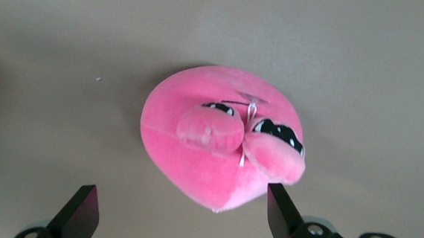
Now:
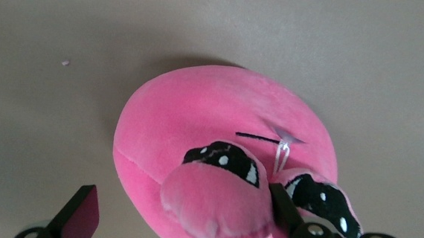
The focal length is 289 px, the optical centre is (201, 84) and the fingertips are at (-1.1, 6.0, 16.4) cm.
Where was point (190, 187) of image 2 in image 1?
[194, 116]
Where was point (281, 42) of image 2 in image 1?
[256, 48]
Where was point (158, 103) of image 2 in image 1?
[169, 90]
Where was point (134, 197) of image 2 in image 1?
[157, 155]
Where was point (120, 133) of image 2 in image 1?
[145, 114]
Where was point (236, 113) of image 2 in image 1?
[221, 89]
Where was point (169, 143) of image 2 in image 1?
[179, 111]
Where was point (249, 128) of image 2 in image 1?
[229, 97]
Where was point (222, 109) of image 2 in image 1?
[211, 88]
